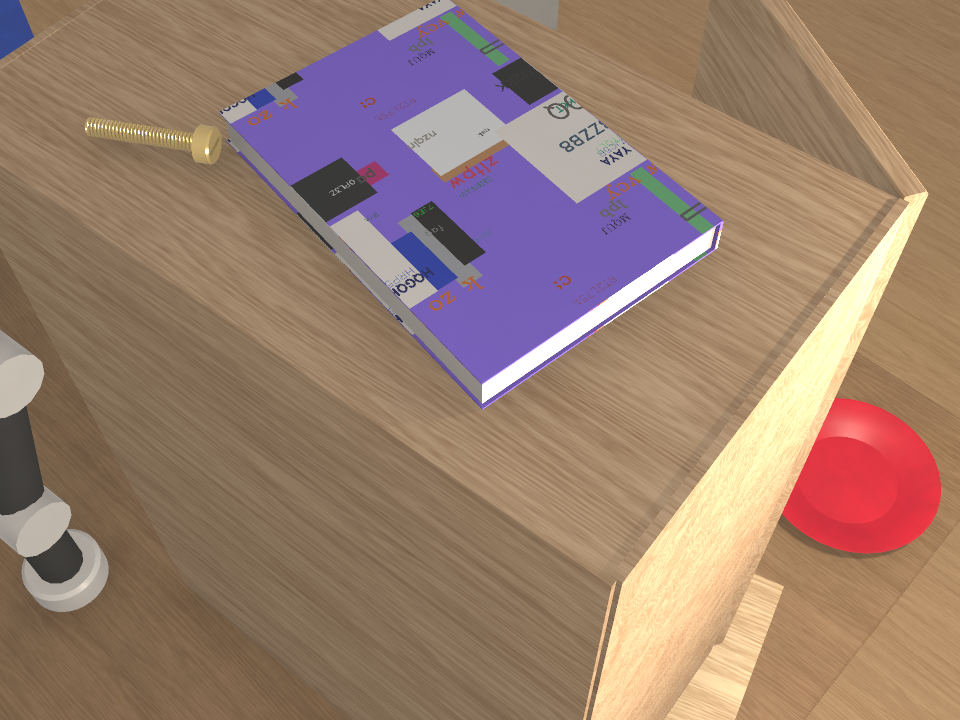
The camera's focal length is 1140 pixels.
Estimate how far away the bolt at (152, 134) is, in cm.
58.2
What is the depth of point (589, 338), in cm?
51.4
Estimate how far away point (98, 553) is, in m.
1.094
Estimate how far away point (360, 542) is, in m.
0.626
